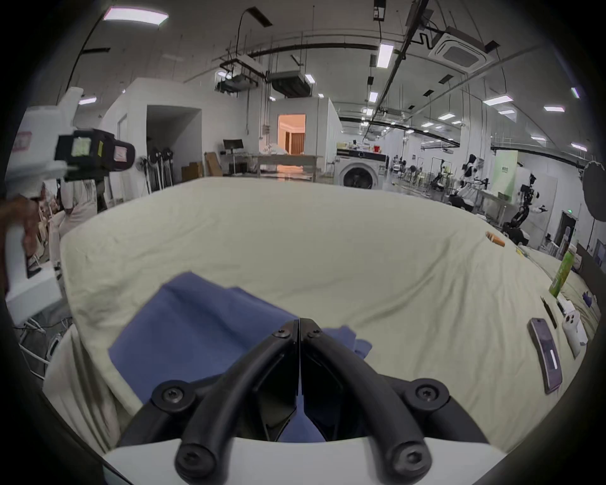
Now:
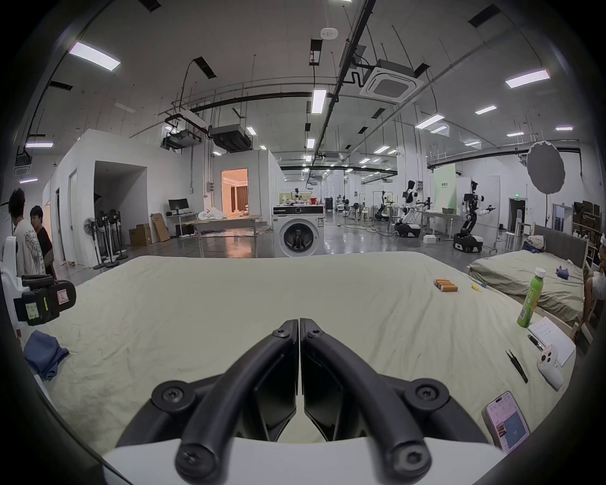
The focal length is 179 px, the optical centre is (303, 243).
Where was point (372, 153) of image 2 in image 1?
[436, 119]
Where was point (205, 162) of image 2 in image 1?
[262, 106]
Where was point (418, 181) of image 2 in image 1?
[480, 158]
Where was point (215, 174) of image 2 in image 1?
[272, 117]
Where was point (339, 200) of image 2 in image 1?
[396, 160]
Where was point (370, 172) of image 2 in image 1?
[432, 138]
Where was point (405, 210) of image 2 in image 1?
[462, 183]
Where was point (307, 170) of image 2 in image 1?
[366, 125]
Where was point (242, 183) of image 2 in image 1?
[298, 129]
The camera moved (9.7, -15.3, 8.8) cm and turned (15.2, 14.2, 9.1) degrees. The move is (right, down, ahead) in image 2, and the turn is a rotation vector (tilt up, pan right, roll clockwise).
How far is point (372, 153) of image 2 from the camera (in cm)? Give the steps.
Same point in image 1: (436, 119)
Lens distortion: too large to triangulate
Depth ≈ 745.9 cm
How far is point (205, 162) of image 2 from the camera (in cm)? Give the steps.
Same point in image 1: (262, 106)
Lens distortion: too large to triangulate
Depth ≈ 570.2 cm
